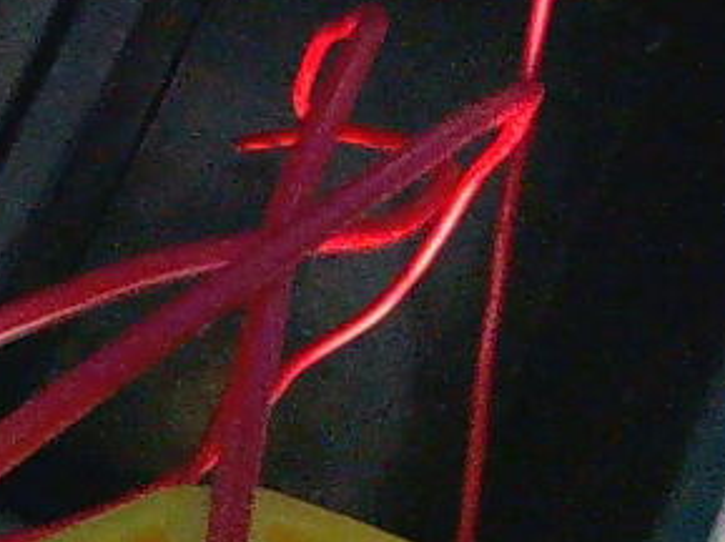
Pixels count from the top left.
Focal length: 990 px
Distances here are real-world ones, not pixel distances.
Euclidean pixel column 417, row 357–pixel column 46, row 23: 12 centimetres
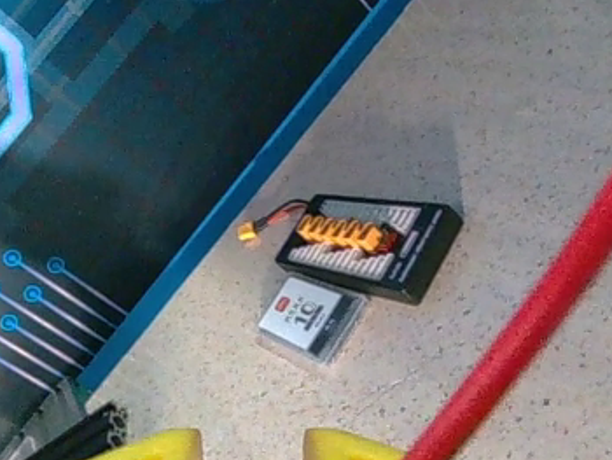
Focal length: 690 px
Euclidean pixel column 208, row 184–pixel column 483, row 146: 32 centimetres
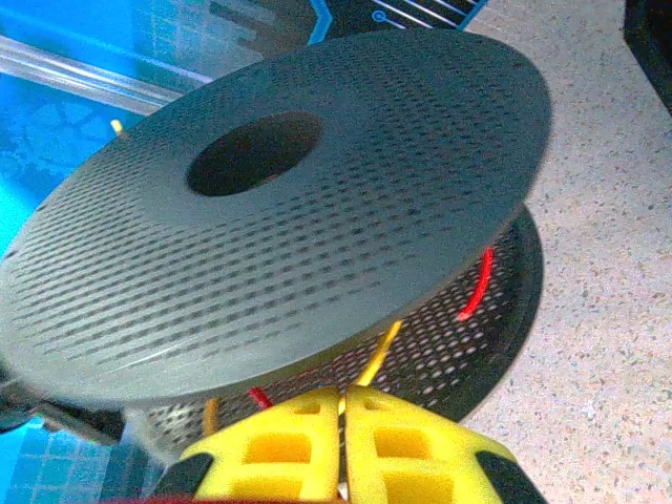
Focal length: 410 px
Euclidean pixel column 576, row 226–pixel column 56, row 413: 32 centimetres
